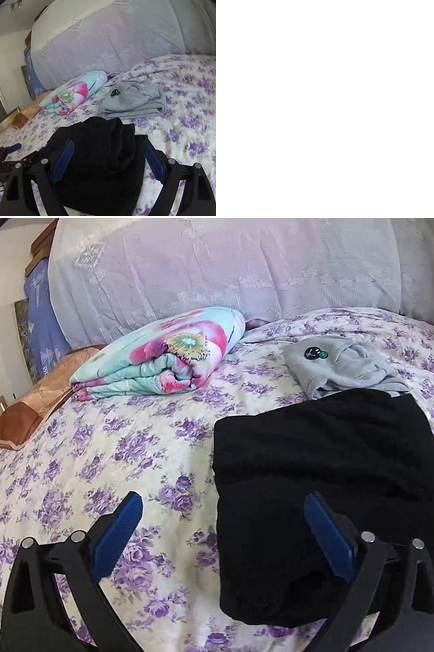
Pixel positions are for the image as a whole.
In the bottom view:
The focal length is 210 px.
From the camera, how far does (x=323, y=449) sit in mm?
171

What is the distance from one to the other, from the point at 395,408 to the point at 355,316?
0.503 meters

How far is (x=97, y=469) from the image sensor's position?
0.251 metres

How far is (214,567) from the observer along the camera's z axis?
0.146 m

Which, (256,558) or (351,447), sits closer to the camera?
(256,558)

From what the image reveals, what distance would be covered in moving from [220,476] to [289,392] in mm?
227

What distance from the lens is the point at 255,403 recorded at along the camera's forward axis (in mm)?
330

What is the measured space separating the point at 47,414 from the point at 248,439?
0.588 meters

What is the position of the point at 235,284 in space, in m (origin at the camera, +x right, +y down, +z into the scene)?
(0.057, -0.509, 0.560)

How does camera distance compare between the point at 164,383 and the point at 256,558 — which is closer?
the point at 256,558

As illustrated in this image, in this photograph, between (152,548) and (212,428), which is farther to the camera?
(212,428)

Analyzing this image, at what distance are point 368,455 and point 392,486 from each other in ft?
0.127

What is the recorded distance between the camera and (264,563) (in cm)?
11.0

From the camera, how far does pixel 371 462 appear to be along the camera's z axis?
0.141 metres

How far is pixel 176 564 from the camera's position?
0.150 meters

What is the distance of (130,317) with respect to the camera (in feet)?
2.316

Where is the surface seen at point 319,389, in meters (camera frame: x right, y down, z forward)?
(0.169, -0.076, 0.305)
